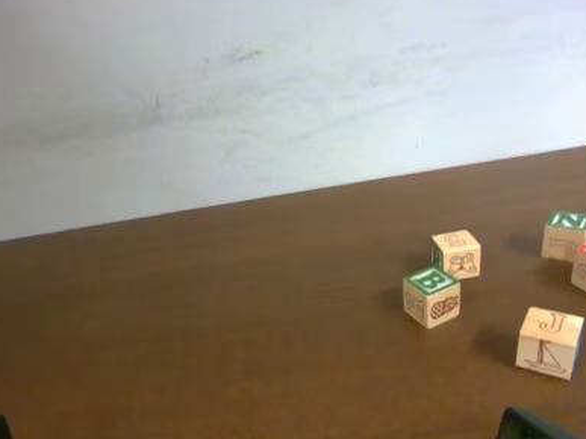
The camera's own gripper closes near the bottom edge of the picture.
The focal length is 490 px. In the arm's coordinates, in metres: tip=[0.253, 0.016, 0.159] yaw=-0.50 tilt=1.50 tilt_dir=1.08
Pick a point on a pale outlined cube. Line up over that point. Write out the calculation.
Pale outlined cube: pixel (430, 288)
Spot straight below the gripper: below the picture
Gap right in the picture: about 0.101 m
Gap up in the picture: about 0.238 m
Picture right, in the arm's axes = (cos(yaw), sin(yaw)) = (cos(-0.50), sin(-0.50)) = (0.878, -0.479)
Picture up, in the arm's axes = (-sin(yaw), cos(yaw)) = (0.479, 0.878)
Move = gap right * picture right + gap up * picture up = 0.101 * (0.878, -0.479) + 0.238 * (0.479, 0.878) = (0.203, 0.161) m
New position = tip + move = (0.253, 0.016) + (0.203, 0.161) = (0.456, 0.177) m
Length of the move = sqrt(0.203^2 + 0.161^2) = 0.259 m
Lined up already (within 0.02 m)? 0.259 >= 0.02, so no
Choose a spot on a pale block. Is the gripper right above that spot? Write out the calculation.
Pale block: pixel (548, 347)
Spot straight below the gripper: below the picture
Gap right in the picture: about 0.152 m
Gap up in the picture: about 0.168 m
Picture right, in the arm's axes = (cos(yaw), sin(yaw)) = (cos(-0.50), sin(-0.50)) = (0.878, -0.479)
Picture up, in the arm's axes = (-sin(yaw), cos(yaw)) = (0.479, 0.878)
Move = gap right * picture right + gap up * picture up = 0.152 * (0.878, -0.479) + 0.168 * (0.479, 0.878) = (0.214, 0.075) m
New position = tip + move = (0.253, 0.016) + (0.214, 0.075) = (0.467, 0.091) m
Length of the move = sqrt(0.214^2 + 0.075^2) = 0.227 m
Lined up (within 0.02 m)? 0.227 >= 0.02, so no
